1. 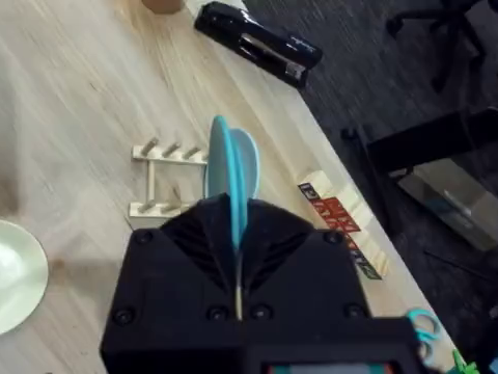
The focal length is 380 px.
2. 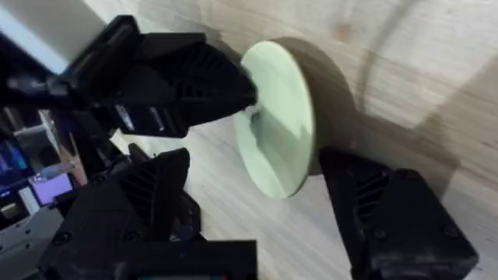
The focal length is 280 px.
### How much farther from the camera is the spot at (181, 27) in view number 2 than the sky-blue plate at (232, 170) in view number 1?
9.3cm

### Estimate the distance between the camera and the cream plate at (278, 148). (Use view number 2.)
20.8cm

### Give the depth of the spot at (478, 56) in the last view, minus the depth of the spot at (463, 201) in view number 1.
-169.3cm

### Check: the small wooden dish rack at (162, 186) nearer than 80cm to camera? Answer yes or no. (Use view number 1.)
yes

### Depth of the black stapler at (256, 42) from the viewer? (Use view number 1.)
51.7cm

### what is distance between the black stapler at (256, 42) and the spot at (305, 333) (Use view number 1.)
47.0cm

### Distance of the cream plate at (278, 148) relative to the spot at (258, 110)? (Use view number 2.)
3.7cm

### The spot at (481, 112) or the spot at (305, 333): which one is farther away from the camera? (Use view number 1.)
the spot at (481, 112)

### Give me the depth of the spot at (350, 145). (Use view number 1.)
176.5cm

